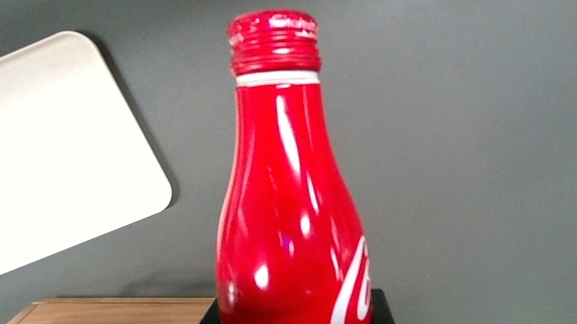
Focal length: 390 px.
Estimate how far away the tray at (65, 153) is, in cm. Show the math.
Physical span ≈ 27.3 cm
Edges: (14, 51), (89, 240)
Apparent span = √((89 − 14)² + (240 − 51)²) = 203 px
Depth = focal length × physical span ÷ apparent span = 390 × 27.3 ÷ 203 = 52.4 cm
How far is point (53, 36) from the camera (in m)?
0.50
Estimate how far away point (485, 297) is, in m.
0.63
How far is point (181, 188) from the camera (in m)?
0.56
